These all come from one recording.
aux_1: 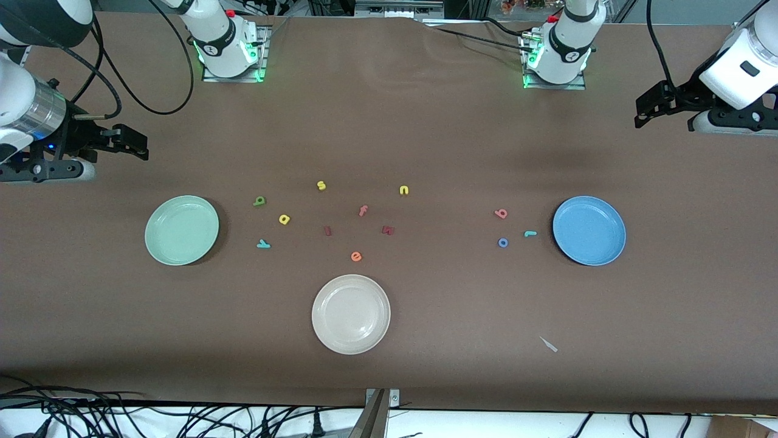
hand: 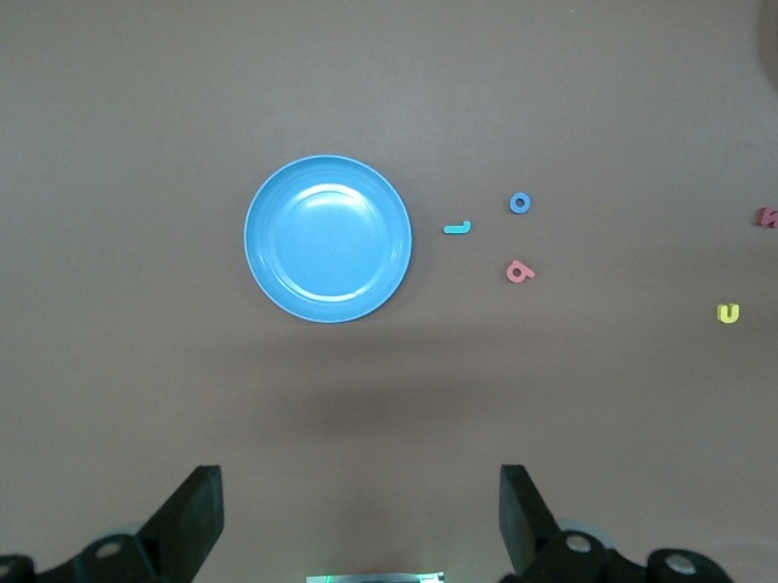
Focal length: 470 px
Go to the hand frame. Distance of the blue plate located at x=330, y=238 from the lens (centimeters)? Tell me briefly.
57 cm or so.
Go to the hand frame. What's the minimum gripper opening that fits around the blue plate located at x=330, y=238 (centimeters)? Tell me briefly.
20 cm or so.
